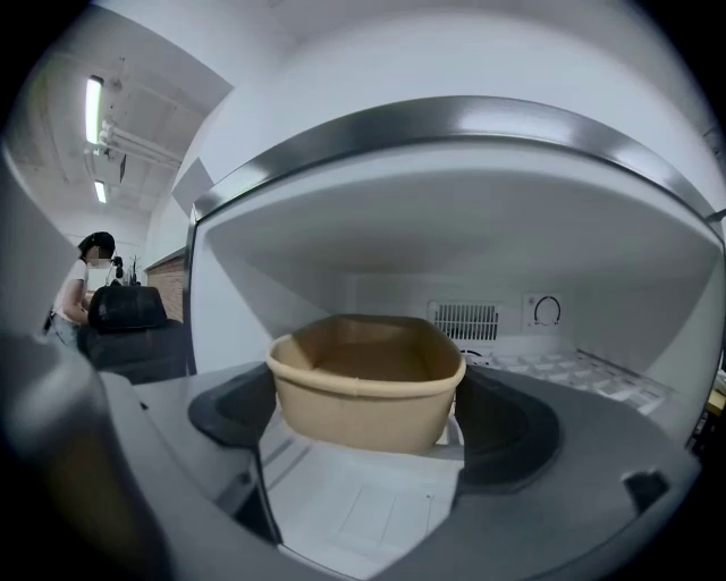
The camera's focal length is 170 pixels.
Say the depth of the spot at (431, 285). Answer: Around 23.0 centimetres.
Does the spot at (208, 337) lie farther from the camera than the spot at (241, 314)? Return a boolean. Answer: False
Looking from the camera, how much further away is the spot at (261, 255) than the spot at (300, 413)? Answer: Around 5.7 centimetres.
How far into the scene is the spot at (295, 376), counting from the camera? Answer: Around 6.2 centimetres.
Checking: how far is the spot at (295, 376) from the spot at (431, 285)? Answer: Around 21.2 centimetres.
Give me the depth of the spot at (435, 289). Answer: Around 22.8 centimetres.
